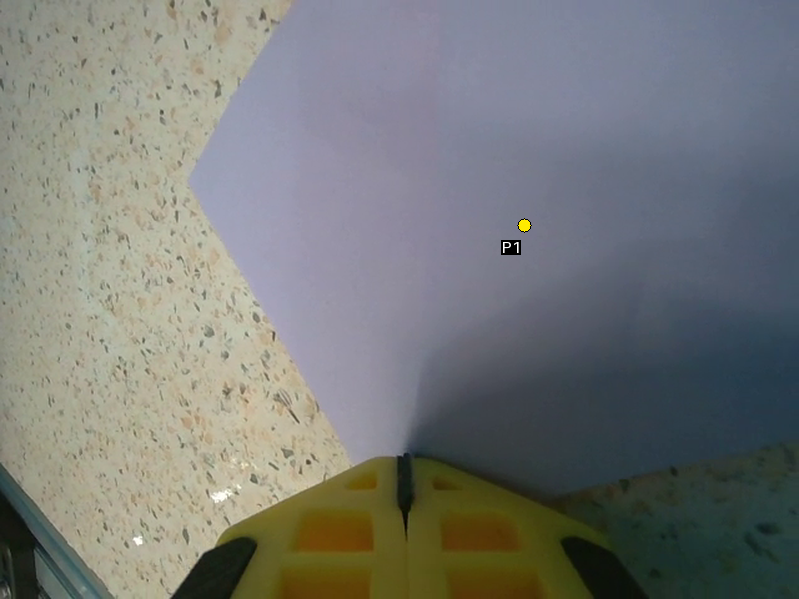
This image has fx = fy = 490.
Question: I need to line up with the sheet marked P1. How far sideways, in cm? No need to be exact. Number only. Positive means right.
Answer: +2

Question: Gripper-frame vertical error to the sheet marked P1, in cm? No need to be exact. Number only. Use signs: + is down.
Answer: -5

